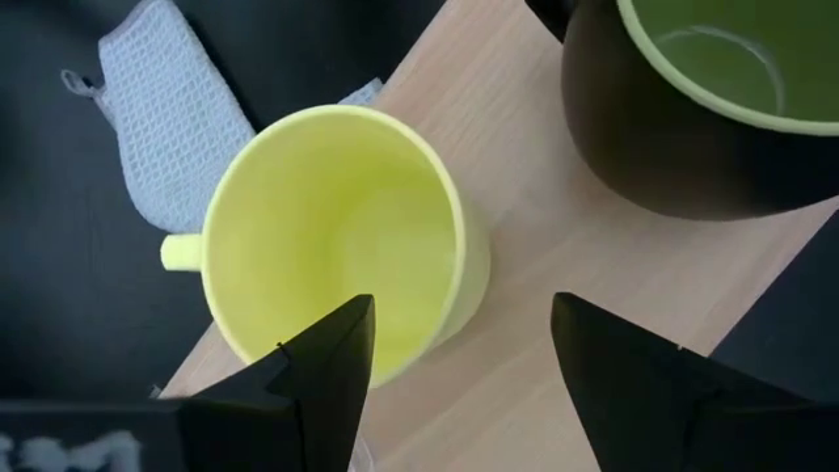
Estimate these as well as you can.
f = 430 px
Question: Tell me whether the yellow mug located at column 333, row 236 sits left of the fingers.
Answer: yep

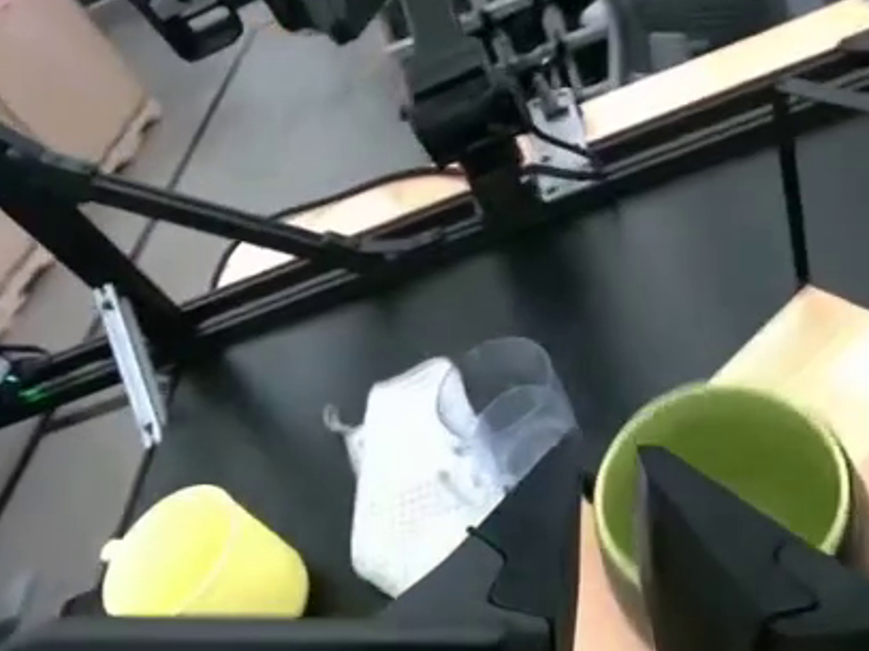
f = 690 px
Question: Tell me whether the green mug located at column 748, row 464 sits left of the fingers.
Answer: nope

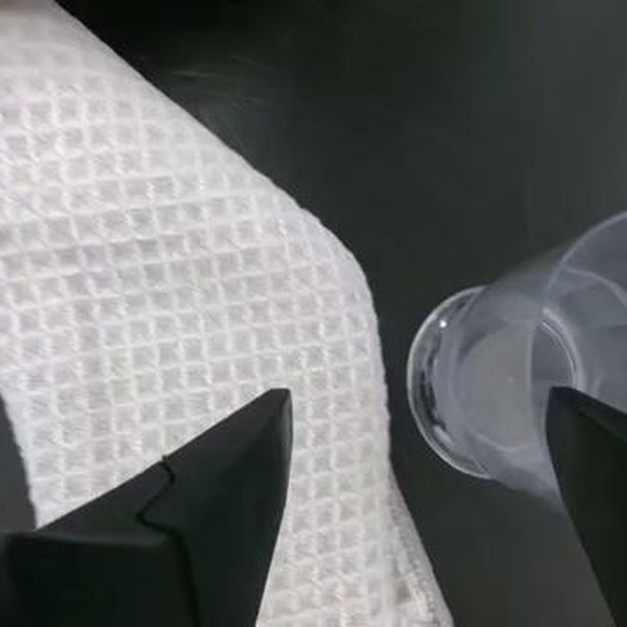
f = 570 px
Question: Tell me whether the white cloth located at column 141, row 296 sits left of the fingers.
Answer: yep

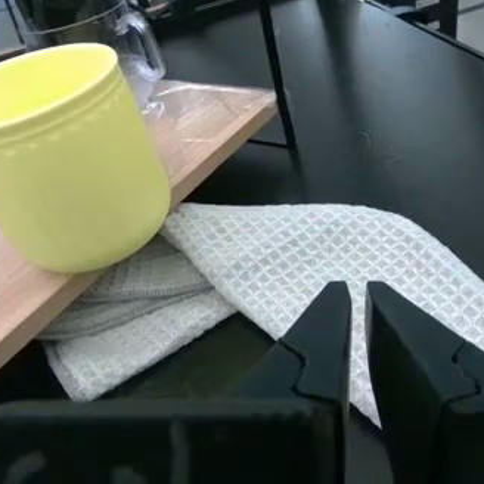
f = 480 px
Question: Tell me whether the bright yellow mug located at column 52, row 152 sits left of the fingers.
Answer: yep

